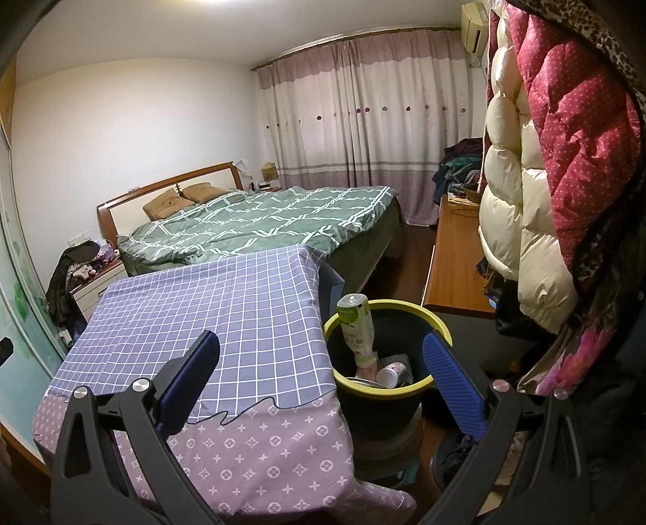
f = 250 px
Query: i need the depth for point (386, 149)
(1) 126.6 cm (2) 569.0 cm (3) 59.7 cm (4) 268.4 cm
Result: 4
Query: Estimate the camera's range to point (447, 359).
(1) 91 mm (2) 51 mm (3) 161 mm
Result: 1
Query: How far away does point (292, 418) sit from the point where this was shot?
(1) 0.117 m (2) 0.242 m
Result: 2
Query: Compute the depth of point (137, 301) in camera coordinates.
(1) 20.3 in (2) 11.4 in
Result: 1
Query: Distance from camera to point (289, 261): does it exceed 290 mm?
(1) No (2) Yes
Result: 2
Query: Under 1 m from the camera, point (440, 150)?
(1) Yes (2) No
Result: 2
